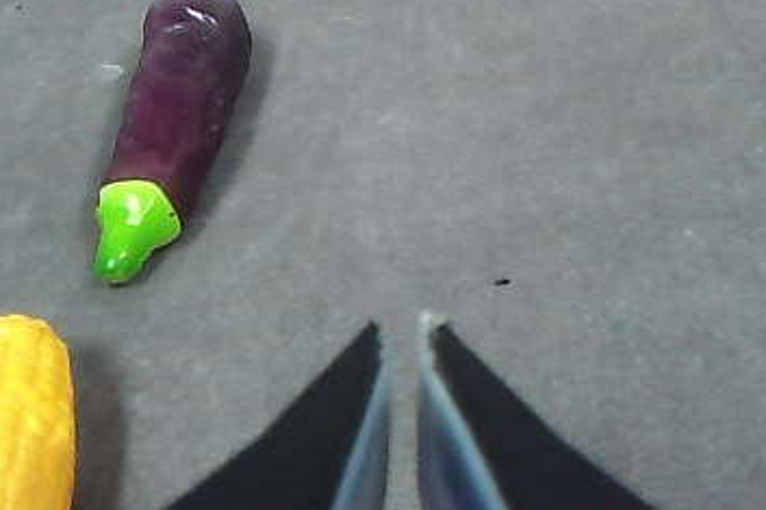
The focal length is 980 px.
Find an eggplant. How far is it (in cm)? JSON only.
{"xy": [196, 37], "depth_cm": 38.2}
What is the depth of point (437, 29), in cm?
46.2
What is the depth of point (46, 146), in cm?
39.3
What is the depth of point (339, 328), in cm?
30.1
